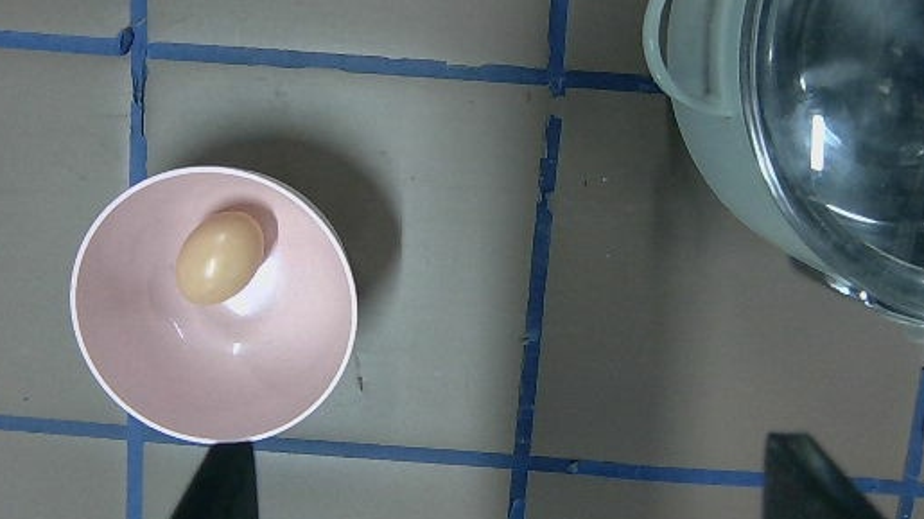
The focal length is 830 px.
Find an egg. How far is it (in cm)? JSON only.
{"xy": [221, 255], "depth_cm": 45.5}
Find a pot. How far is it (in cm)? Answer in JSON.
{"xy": [831, 15], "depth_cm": 42.4}
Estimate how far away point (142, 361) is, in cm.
45.8
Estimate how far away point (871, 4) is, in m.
0.43
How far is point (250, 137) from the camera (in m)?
0.49
